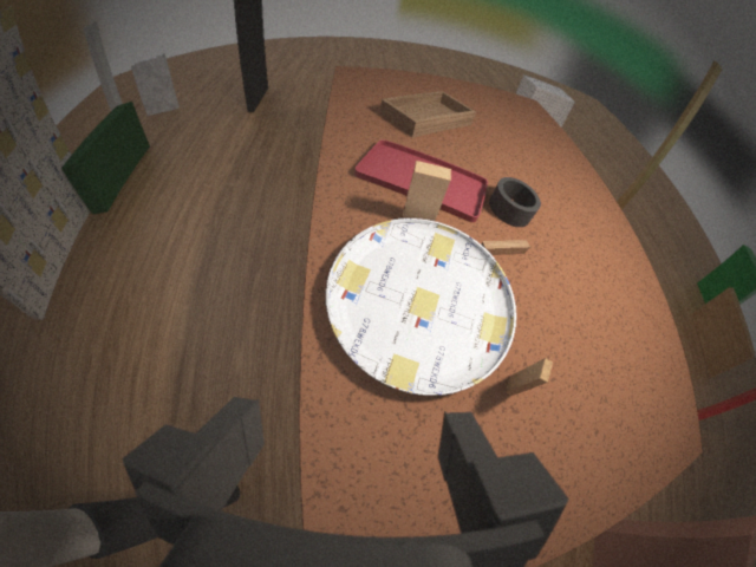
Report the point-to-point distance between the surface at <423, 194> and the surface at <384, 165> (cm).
17.9
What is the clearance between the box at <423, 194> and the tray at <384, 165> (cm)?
2.6
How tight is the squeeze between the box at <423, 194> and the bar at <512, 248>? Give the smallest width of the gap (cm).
8.8
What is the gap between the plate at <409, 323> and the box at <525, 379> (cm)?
3.0
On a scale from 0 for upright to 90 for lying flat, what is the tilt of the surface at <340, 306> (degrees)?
67
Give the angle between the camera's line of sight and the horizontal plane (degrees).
59
